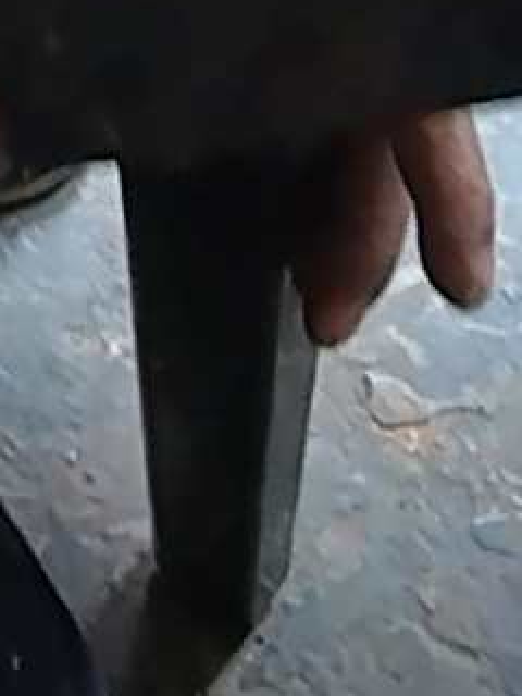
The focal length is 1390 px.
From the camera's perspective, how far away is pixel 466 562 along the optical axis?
1.888ft

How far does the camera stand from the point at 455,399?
615 mm

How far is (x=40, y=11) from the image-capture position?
0.180 metres

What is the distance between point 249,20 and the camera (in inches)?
7.45

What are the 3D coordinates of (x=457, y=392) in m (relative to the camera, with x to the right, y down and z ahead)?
(0.087, 0.019, 0.617)

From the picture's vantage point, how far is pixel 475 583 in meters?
0.571

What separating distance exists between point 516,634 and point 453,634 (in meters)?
0.025

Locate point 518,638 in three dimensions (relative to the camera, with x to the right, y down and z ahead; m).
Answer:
(0.101, 0.113, 0.561)

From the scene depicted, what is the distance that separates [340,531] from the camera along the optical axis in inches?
22.78

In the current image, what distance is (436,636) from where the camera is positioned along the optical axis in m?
0.558

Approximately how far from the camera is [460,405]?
0.614 metres

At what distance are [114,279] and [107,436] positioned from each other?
8.3 centimetres

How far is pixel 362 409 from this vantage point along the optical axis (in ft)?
2.001

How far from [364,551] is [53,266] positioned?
0.196 m

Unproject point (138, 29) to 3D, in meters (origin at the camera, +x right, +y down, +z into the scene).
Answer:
(-0.017, -0.044, 0.187)
